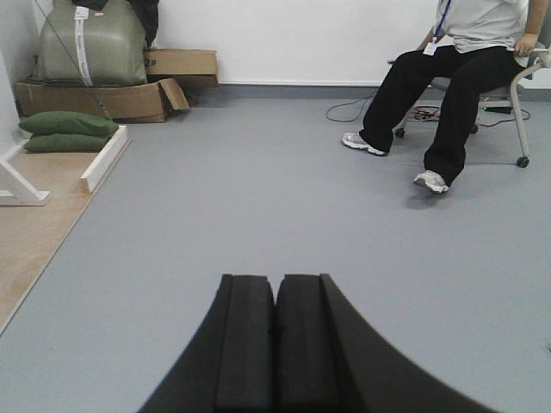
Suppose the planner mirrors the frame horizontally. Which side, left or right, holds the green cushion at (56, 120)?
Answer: right
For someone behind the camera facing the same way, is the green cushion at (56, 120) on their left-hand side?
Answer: yes
